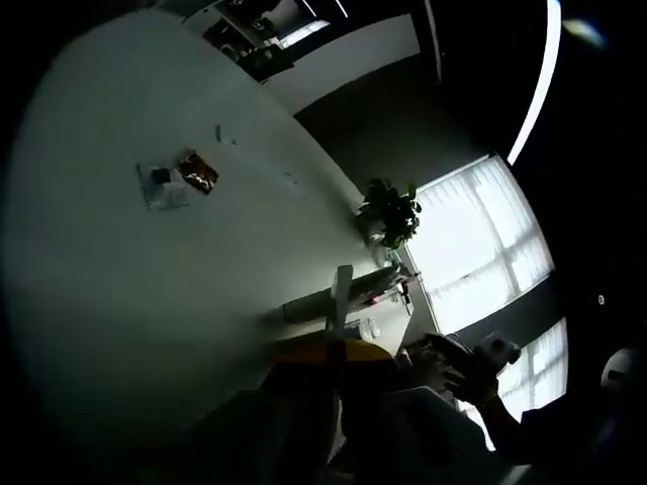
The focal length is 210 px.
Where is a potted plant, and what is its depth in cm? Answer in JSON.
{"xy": [387, 217], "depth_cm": 101.1}
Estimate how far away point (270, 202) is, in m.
0.404
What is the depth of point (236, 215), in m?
0.296
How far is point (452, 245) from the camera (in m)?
2.220
